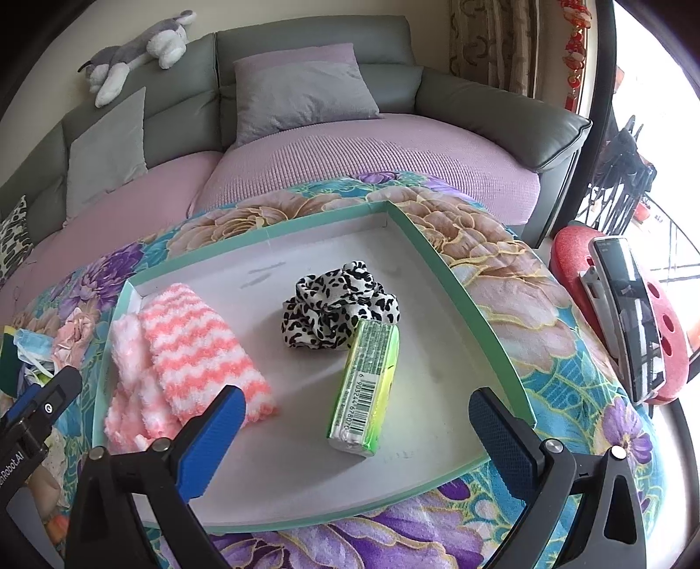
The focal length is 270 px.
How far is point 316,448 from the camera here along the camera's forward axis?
14.1 cm

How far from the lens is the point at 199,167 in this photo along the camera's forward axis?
57.1 cm

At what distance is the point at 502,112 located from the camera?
517 millimetres

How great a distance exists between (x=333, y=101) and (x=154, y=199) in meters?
0.507

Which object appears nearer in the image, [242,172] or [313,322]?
[313,322]

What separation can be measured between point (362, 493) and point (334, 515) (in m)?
0.023

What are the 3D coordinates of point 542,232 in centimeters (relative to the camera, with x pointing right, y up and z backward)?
(59.9, 24.6, -68.2)

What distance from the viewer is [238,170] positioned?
43.4cm

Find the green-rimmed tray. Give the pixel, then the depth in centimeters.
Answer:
(432, 264), 20.2 centimeters

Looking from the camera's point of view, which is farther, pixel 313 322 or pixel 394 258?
pixel 394 258

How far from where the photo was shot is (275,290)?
8.55 inches

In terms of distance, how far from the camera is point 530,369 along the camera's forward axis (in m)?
0.149

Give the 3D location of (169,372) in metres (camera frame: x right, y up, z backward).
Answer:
(-0.111, -0.038, -0.130)

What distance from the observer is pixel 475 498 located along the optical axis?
11.5cm

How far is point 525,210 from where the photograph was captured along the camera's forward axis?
549 millimetres

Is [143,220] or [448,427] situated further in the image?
[143,220]

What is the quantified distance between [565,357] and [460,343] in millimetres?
82

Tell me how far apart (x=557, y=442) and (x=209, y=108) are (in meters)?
1.072
